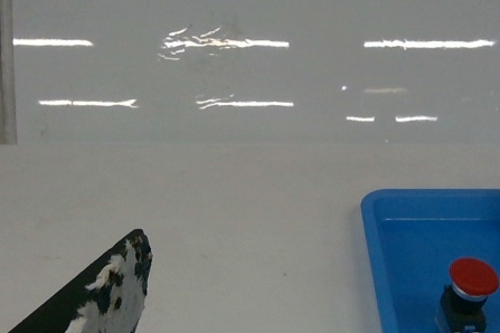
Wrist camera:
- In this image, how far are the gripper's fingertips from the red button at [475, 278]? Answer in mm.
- 300 mm, roughly.
